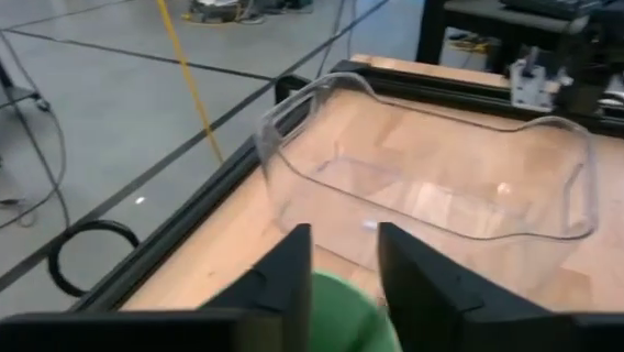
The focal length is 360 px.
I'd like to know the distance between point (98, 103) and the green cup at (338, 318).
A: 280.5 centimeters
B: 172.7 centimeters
A
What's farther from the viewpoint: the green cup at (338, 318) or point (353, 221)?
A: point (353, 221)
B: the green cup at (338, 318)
A
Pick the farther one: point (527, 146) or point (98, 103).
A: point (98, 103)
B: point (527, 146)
A
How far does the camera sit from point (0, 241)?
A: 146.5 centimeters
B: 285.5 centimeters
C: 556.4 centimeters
A
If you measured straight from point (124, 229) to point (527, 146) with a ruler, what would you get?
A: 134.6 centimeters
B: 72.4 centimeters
A
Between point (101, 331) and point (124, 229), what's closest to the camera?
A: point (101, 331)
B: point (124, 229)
A
